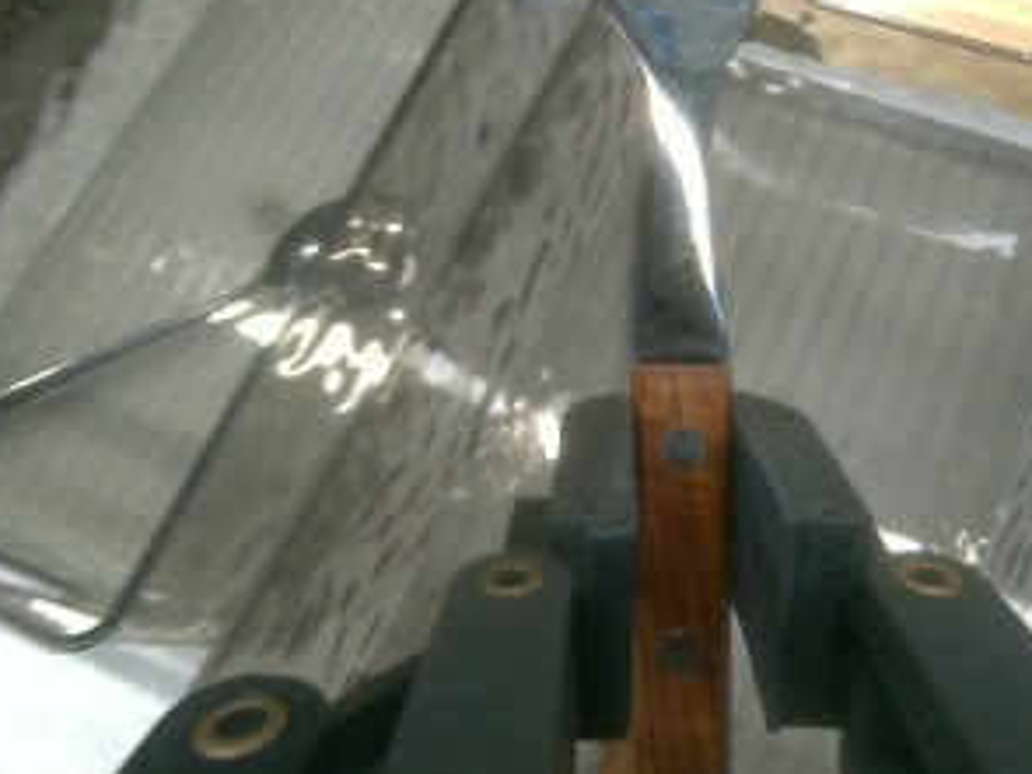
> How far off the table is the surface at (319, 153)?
0.000 meters.
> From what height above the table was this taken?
0.224 meters.
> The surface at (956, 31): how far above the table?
0.032 meters.
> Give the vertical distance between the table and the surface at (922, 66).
0.016 meters.
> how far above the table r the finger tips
0.115 meters.
